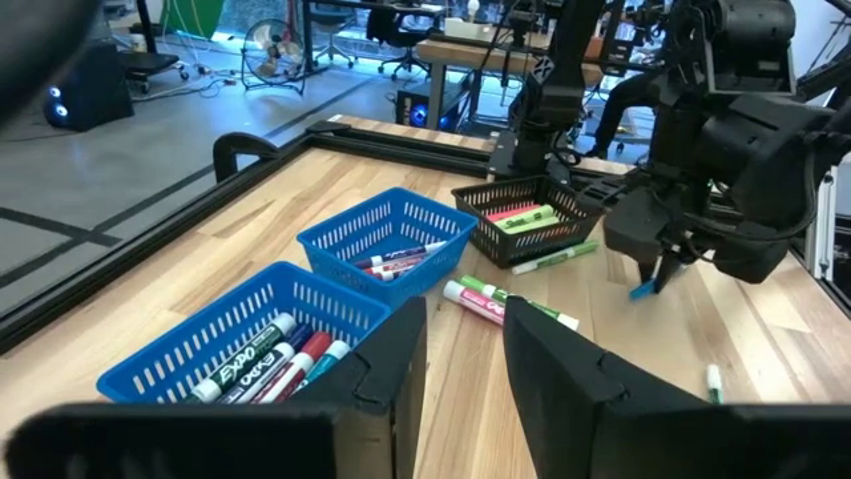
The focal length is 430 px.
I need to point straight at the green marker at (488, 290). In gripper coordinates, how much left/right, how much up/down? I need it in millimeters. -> 47 right; 128 down
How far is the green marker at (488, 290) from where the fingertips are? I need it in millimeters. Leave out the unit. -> 309
